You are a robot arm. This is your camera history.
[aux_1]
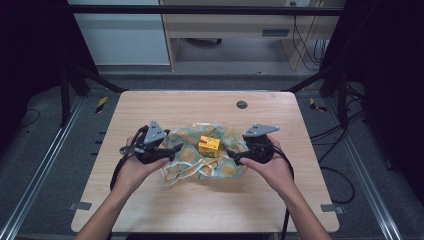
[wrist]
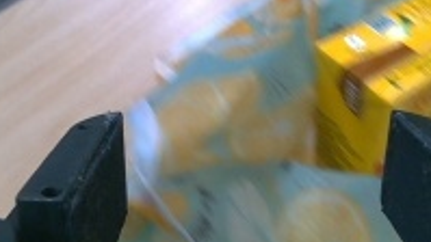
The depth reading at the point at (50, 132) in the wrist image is 0.327 meters.
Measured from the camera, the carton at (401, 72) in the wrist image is 0.174 meters away.
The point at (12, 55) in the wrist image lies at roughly 0.389 meters from the camera.
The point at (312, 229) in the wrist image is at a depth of 0.202 meters.
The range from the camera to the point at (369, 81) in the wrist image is 0.174 meters.
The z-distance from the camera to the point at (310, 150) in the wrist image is 0.220 meters.
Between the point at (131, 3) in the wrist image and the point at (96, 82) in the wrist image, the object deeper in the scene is the point at (131, 3) in the wrist image.
